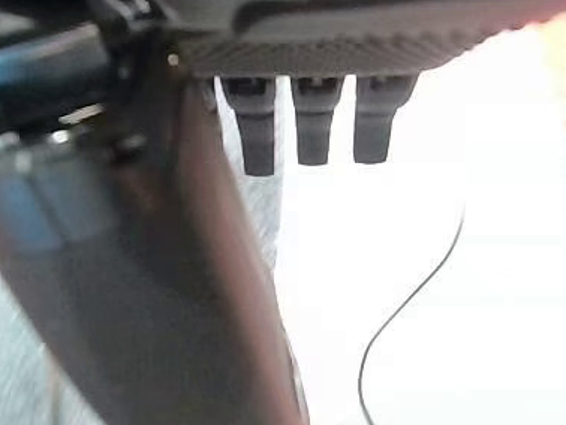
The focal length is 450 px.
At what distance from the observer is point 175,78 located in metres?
0.06

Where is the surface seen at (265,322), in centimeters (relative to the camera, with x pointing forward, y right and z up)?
(7.3, -0.3, -1.8)

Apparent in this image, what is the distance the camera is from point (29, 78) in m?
0.05

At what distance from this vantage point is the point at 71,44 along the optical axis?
0.05m

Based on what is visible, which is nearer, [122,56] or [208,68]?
[122,56]

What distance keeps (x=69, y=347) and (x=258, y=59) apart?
0.05m

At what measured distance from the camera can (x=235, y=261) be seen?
65mm

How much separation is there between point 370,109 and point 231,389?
0.308 feet

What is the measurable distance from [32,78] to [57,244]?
0.02m

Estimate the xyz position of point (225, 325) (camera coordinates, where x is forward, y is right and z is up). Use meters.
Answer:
(0.065, -0.008, -0.016)

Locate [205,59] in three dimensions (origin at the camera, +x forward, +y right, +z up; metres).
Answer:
(0.068, -0.012, 0.024)

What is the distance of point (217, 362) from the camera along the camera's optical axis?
0.07 metres

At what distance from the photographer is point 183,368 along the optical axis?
63 millimetres

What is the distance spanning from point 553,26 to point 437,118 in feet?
0.73

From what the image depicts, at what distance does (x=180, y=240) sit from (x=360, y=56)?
43 millimetres

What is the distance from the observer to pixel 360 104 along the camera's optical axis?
132mm

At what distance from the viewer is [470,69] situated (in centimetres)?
64.9

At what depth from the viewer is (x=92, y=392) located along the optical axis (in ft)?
0.20

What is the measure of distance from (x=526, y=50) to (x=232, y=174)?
28.28 inches

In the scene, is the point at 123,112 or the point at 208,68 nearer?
the point at 123,112
